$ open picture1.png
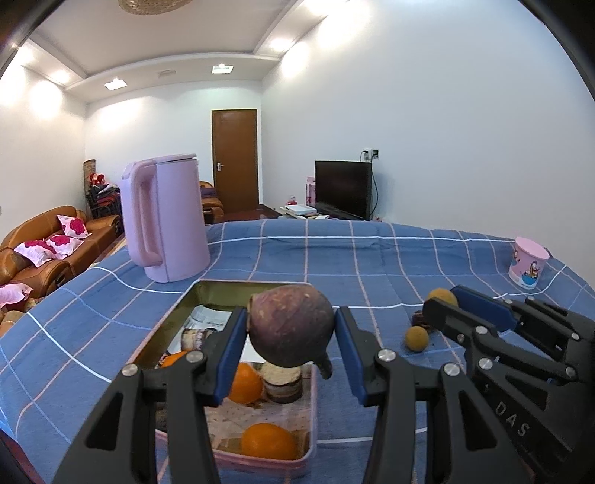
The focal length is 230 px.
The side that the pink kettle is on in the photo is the left.
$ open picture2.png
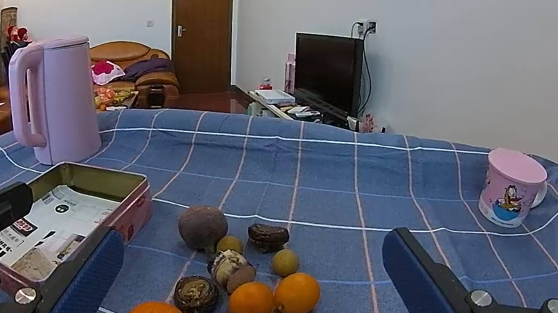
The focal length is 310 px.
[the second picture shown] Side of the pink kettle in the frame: left.
